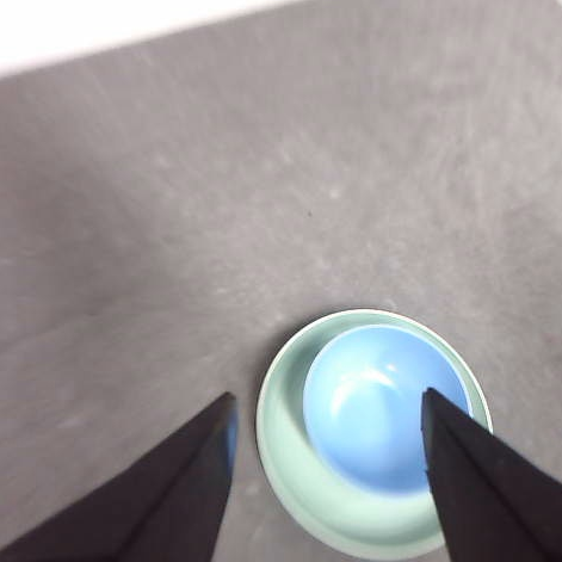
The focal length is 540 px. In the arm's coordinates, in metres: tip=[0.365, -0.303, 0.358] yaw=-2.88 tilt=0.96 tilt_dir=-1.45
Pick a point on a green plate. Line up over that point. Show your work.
Green plate: at (371, 525)
Going straight down, the gripper lands: below the image
Gap right in the image ≈ 0.093 m
Gap up in the image ≈ 0.030 m
Image right, in the arm's axes = (cos(yaw), sin(yaw)) = (cos(-2.88), sin(-2.88)) = (-0.966, -0.259)
Image up, in the arm's axes = (-sin(yaw), cos(yaw)) = (0.259, -0.966)
Move = gap right × image right + gap up × image up = 0.093 × (-0.966, -0.259) + 0.030 × (0.259, -0.966) = (-0.082, -0.053) m
Goal = tip + move = (0.365, -0.303) + (-0.082, -0.053) = (0.283, -0.356) m
Length of the move = √((-0.082)² + (-0.053)²) = 0.098 m
Already lined up (within 0.02 m)? 0.098 ≥ 0.02, so no
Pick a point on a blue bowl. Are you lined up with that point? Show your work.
Blue bowl: at (368, 377)
Going straight down, the gripper lands: below the image
Gap right in the image ≈ 0.092 m
Gap up in the image ≈ 0.148 m
Image right, in the arm's axes = (cos(yaw), sin(yaw)) = (cos(-2.88), sin(-2.88)) = (-0.966, -0.259)
Image up, in the arm's axes = (-sin(yaw), cos(yaw)) = (0.259, -0.966)
Move = gap right × image right + gap up × image up = 0.092 × (-0.966, -0.259) + 0.148 × (0.259, -0.966) = (-0.051, -0.167) m
Goal = tip + move = (0.365, -0.303) + (-0.051, -0.167) = (0.314, -0.470) m
Length of the move = √((-0.051)² + (-0.167)²) = 0.175 m
Lined up (within 0.02 m)? 0.175 ≥ 0.02, so no
